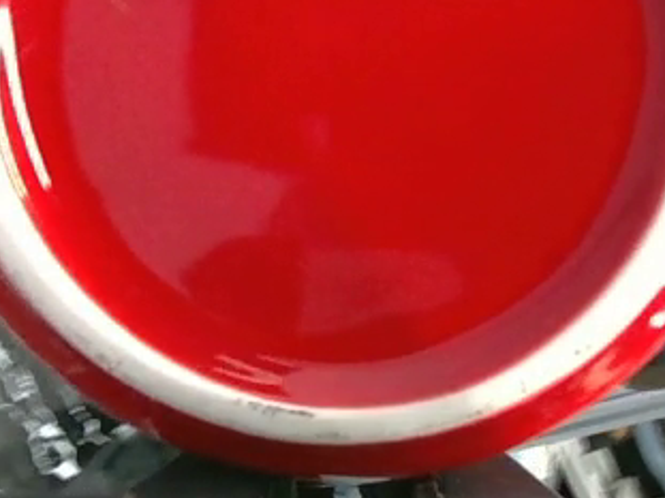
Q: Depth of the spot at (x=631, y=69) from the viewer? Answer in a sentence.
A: It's about 7.7 centimetres away.
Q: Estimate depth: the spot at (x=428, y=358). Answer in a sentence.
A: The depth is 8.1 centimetres.
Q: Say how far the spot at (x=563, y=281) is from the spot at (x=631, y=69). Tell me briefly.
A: Close to 2.1 centimetres.
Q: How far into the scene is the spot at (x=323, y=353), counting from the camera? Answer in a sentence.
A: The camera is 8.4 centimetres from the spot at (x=323, y=353).
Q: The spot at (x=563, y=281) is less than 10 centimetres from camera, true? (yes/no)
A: yes
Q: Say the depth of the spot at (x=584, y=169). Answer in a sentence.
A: It's about 7.8 centimetres away.
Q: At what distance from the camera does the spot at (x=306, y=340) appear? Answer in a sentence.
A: I'd estimate 8.4 centimetres.
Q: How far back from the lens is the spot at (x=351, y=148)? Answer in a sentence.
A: It's 8.1 centimetres away.
